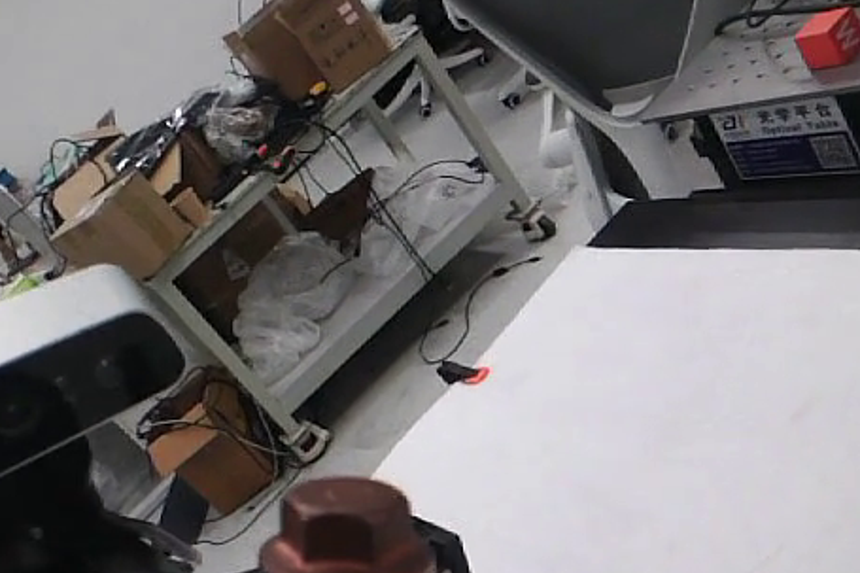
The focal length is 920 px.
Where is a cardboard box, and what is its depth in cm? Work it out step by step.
Pixel: (127, 229)
Edge pixels: (88, 203), (155, 270)
Span in the image = √((155 - 88)² + (270 - 203)²) = 95 px
Real span ≈ 20.8 cm
Depth = focal length · real span / span in the image = 920 · 20.8 / 95 = 201.4 cm
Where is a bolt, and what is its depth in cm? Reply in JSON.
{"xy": [350, 551], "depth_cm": 9.3}
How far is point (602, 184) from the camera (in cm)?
150.2
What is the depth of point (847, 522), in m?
0.453
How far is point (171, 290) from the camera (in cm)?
208.0
